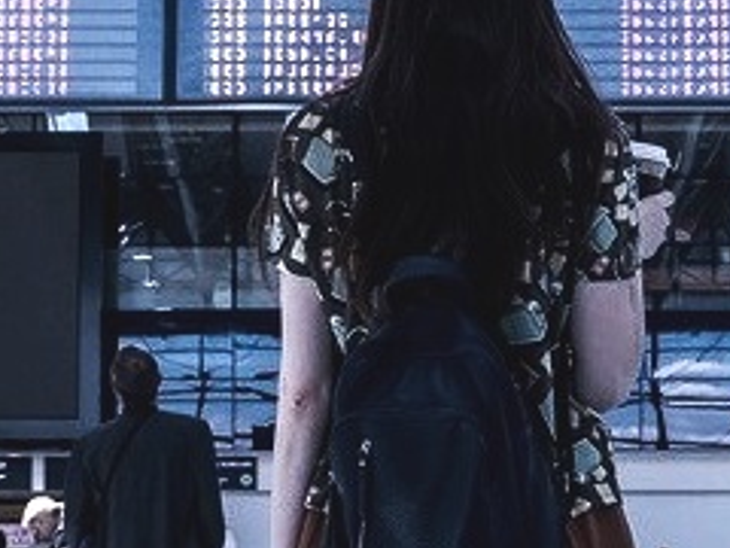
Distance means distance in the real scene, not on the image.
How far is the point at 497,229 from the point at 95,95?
7.71m

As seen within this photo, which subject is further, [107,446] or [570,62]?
[107,446]

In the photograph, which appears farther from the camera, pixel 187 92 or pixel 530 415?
pixel 187 92

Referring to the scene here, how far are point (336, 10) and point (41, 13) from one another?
44.3 inches

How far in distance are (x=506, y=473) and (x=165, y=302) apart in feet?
109

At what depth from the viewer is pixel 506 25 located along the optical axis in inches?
106

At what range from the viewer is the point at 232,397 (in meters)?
35.0

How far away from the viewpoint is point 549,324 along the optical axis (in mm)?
2622

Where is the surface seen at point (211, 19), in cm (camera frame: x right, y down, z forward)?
(-59, -97, 1023)

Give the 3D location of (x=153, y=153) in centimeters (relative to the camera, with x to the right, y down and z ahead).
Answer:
(-280, -160, 3566)

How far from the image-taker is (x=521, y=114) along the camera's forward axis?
2.62 meters

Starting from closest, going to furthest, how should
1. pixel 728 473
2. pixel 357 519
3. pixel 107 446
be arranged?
pixel 357 519
pixel 107 446
pixel 728 473

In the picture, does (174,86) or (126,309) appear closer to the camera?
(174,86)

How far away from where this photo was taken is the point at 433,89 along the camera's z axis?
8.68 feet

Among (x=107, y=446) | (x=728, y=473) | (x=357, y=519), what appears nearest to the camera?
(x=357, y=519)

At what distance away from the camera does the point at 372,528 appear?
2450 millimetres

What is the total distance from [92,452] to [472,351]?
687 centimetres

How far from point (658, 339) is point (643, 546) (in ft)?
9.99

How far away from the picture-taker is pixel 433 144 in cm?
262

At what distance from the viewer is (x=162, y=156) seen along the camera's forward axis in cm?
3563

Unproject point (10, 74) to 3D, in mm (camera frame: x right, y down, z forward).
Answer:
(-1346, -758, 10226)

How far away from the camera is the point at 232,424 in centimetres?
3489

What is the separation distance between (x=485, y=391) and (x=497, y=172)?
0.85 feet
